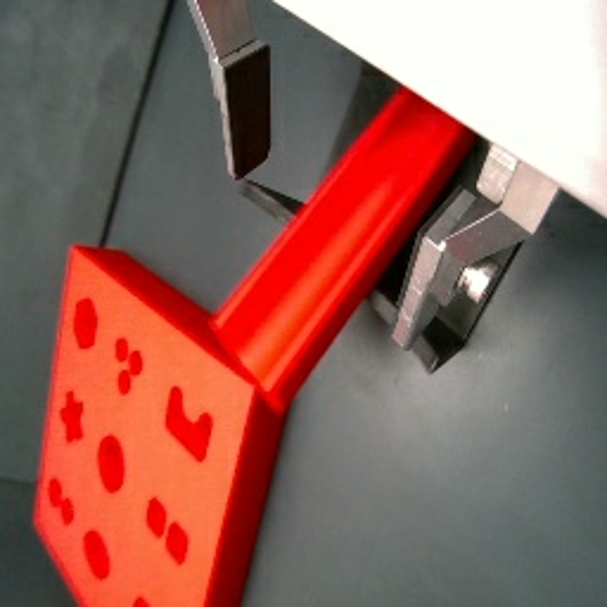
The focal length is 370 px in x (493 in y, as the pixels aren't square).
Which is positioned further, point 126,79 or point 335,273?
point 126,79

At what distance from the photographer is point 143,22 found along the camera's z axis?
1.090ft

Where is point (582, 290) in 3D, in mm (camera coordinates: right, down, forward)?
(142, -6, 183)

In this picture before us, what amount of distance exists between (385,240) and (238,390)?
0.121m

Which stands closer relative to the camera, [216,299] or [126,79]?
[216,299]

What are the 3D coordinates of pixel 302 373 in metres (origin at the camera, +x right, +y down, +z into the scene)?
(0.002, 0.021, 0.155)

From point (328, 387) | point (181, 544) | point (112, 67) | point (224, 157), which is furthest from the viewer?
point (112, 67)

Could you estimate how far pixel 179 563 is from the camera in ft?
0.879

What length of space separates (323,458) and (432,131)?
0.172 m

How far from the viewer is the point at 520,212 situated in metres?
0.088

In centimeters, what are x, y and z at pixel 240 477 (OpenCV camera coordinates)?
(-3.7, 8.5, 24.4)

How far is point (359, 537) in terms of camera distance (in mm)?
246

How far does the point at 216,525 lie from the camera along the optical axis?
0.246 metres

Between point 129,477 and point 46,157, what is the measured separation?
0.244 m

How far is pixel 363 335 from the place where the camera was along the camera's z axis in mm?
244

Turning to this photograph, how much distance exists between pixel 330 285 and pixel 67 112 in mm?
323

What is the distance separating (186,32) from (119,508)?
314 mm

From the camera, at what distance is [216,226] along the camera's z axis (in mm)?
312

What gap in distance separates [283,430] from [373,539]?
0.274 feet

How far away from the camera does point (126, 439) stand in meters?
0.298

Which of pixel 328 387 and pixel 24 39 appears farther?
pixel 24 39

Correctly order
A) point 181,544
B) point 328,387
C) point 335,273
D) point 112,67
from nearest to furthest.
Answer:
point 335,273
point 328,387
point 181,544
point 112,67

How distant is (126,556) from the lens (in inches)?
11.80
